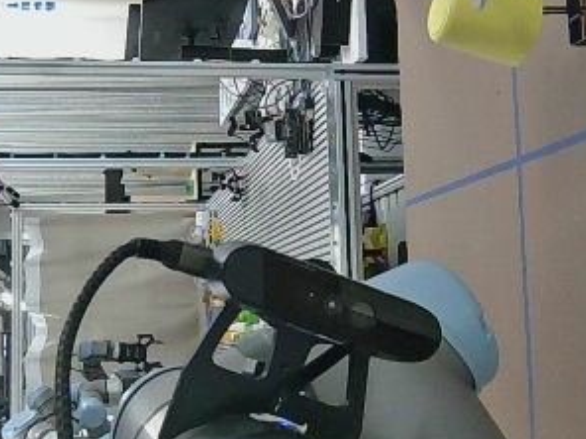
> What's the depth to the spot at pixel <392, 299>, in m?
Maybe 0.359 m.
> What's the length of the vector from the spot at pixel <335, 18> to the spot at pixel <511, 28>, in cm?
Looks like 130.6 cm.
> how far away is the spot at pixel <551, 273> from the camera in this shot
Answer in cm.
About 100.7 cm.
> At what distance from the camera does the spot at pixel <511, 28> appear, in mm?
Approximately 854 mm.
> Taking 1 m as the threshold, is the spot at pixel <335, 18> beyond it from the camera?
yes
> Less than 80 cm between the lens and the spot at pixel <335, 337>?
yes
